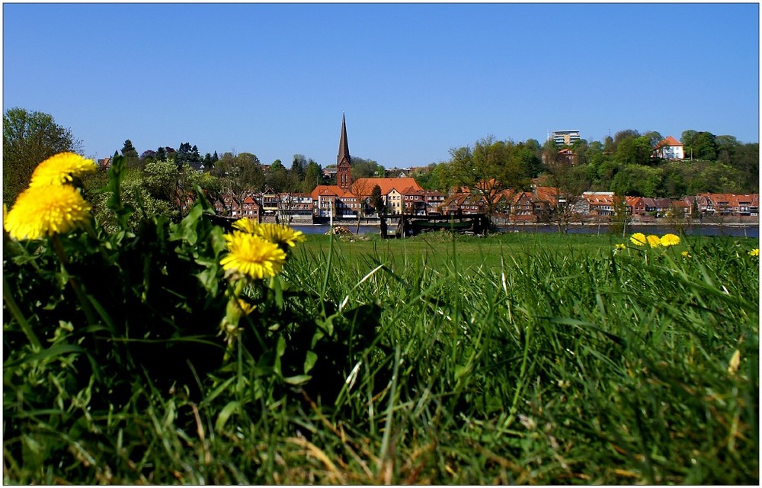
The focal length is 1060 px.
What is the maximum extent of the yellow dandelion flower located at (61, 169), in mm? 37 mm.
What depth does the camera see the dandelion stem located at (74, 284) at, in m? 0.590 m.
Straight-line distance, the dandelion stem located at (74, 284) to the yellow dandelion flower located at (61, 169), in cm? 6.4 cm.
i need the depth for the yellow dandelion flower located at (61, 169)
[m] 0.591 m.
